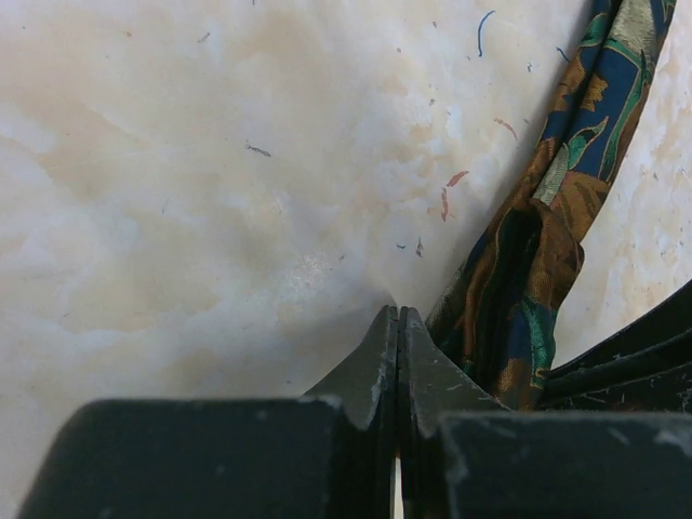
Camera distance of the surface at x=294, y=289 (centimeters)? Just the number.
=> 14.0
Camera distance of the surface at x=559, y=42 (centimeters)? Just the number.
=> 19.6
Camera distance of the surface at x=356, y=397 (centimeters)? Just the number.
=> 8.1
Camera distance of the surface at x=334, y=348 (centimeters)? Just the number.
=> 14.5
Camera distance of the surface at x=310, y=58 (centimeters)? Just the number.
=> 14.5
